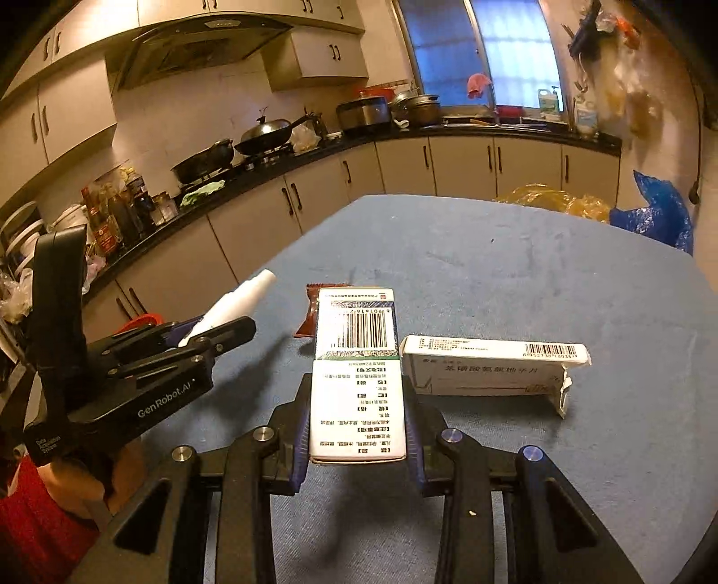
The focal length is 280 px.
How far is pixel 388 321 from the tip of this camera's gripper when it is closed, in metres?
0.037

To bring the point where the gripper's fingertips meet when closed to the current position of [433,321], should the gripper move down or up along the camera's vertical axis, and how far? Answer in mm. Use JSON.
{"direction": "up", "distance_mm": 27}

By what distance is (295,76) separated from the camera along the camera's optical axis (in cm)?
117.6

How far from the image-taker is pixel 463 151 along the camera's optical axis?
120.3 centimetres

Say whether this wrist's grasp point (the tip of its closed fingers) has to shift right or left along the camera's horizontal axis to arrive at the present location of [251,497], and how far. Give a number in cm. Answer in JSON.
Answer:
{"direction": "left", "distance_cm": 2.6}

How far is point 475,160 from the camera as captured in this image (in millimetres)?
1197

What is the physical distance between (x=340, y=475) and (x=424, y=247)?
27.5 centimetres

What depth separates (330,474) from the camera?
0.147 m

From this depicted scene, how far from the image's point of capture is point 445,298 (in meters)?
0.250

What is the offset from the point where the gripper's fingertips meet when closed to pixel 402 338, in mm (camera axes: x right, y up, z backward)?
(39, 13, -95)

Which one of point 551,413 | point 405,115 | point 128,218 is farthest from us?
point 405,115

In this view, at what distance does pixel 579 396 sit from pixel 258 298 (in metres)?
0.253

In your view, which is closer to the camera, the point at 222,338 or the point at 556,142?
the point at 222,338

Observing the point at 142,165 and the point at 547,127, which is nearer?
the point at 142,165

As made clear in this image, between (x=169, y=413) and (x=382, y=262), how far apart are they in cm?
27.3

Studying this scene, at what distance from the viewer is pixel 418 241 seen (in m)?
0.348

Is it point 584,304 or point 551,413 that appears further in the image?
point 584,304

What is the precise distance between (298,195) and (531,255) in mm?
1071

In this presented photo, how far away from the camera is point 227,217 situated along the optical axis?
890 millimetres

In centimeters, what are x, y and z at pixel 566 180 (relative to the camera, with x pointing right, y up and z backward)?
(105.6, 64.4, -94.4)

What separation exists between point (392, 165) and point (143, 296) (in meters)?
1.471

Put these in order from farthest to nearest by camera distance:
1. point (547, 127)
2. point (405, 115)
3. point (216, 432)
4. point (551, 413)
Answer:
point (405, 115) → point (547, 127) → point (216, 432) → point (551, 413)

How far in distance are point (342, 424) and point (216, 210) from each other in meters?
0.975

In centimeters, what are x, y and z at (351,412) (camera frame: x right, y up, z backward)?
(-0.1, -3.7, -9.5)

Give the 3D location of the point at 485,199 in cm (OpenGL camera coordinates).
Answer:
(72.5, 61.1, -130.3)

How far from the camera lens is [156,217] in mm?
744

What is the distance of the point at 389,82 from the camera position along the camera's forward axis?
60.36 inches
